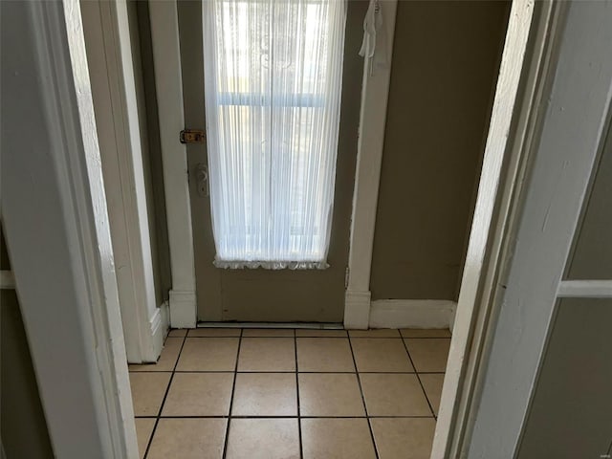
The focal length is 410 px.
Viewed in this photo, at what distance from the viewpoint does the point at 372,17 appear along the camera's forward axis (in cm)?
175

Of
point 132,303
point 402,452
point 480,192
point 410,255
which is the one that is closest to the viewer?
point 480,192

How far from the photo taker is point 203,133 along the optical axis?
75.9 inches

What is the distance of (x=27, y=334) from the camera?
0.76 m

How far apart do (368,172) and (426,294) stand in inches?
30.6

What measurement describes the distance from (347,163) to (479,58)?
29.8 inches

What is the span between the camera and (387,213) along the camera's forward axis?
209 cm

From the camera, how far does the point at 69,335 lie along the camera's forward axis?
2.51 feet

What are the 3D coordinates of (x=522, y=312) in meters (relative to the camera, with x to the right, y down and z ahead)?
(0.41, 0.16, 0.78)

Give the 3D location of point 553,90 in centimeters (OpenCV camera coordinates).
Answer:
(39, -22, 64)

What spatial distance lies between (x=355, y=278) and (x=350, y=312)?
0.67 feet

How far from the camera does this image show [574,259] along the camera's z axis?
2.47 feet

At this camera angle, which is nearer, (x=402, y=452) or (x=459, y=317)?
(x=459, y=317)

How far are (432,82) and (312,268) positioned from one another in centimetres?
107

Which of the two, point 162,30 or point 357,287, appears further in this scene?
point 357,287

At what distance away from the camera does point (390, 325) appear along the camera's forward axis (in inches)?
91.1

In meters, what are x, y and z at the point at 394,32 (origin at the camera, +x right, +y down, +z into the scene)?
(0.39, -0.86, 1.81)

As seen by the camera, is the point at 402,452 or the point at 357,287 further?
the point at 357,287

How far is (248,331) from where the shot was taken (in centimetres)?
225

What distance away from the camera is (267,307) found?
227 cm

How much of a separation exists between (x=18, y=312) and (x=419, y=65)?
1769 millimetres

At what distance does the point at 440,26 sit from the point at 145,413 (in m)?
2.07

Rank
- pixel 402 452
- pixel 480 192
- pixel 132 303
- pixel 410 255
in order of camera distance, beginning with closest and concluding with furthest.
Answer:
pixel 480 192 → pixel 402 452 → pixel 132 303 → pixel 410 255
